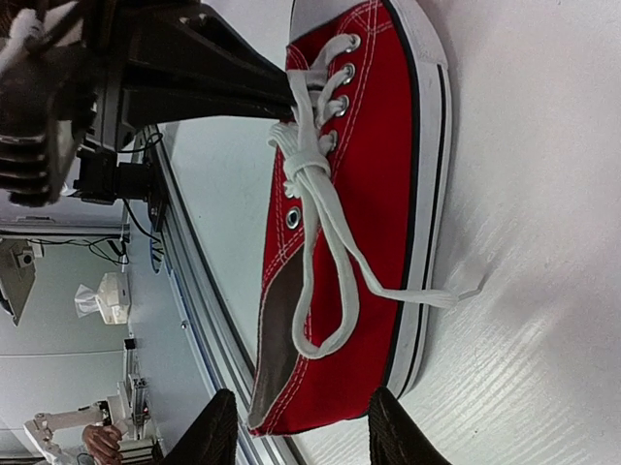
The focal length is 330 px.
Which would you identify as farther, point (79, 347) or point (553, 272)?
point (79, 347)

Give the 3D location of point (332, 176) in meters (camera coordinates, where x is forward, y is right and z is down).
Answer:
(0.132, 0.012, -0.023)

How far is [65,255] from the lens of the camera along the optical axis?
1397 mm

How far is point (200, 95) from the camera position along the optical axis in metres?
0.133

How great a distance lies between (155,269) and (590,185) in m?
0.561

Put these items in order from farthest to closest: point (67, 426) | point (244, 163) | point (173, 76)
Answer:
point (67, 426) → point (244, 163) → point (173, 76)

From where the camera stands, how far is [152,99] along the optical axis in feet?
0.425

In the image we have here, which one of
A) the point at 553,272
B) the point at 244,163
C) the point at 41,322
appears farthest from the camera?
the point at 41,322

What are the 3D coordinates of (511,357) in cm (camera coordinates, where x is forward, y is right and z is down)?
(11.3, 8.6, 5.2)

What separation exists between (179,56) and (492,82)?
5.23 inches

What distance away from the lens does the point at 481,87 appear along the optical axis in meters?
0.125

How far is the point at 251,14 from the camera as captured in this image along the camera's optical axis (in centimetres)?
30.5

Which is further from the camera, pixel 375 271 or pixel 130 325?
pixel 130 325

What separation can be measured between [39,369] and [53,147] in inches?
75.02

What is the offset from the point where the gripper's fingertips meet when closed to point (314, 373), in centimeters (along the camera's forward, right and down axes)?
(3.3, 0.2, 0.5)

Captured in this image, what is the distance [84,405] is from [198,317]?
170.1 centimetres

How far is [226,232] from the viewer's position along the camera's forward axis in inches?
12.79

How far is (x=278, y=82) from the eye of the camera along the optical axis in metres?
0.135

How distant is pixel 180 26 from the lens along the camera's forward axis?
0.110 m

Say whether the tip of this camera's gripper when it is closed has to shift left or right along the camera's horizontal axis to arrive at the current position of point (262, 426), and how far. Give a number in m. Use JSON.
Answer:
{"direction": "left", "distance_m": 0.020}

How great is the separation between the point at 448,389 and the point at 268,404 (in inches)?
3.31

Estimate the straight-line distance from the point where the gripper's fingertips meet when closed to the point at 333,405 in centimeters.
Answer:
4.5

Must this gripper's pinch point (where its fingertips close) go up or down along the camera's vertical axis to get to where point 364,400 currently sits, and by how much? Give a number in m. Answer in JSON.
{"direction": "down", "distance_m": 0.023}

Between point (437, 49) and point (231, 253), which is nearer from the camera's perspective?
point (437, 49)

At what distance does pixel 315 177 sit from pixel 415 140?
0.043 m

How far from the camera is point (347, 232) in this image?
0.384 feet

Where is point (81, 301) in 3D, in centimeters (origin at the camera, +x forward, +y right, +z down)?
(72.8, -57.6, 17.8)
